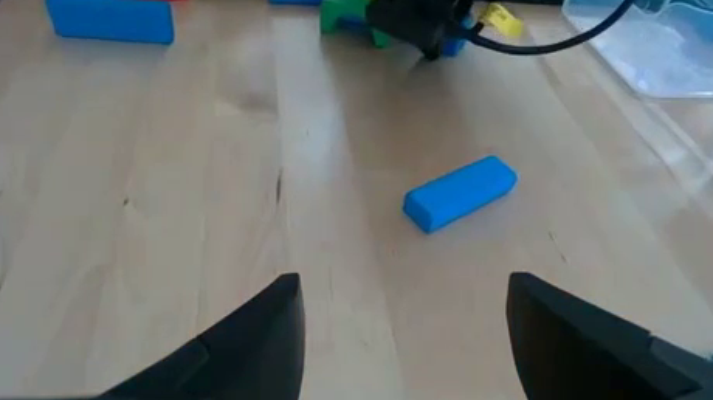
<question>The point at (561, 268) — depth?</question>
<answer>29.2 centimetres</answer>
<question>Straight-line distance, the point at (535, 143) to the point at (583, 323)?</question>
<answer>31.8 centimetres</answer>
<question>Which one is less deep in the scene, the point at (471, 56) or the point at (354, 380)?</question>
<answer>The point at (354, 380)</answer>
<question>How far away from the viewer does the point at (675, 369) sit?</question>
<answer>6.6 centimetres</answer>
